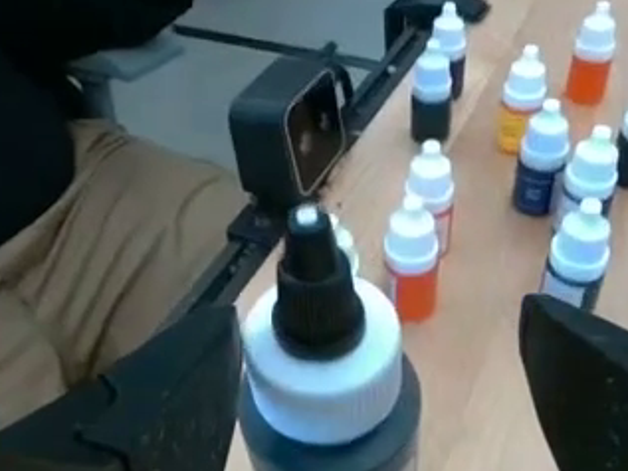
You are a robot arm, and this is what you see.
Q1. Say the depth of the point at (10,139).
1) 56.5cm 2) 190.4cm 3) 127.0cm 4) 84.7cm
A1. 1)

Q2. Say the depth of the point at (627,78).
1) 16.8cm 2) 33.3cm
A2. 2)

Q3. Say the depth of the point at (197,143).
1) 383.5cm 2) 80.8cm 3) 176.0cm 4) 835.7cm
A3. 3)

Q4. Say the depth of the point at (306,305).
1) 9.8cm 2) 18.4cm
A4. 1)

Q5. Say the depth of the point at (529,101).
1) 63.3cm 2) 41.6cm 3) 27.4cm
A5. 3)

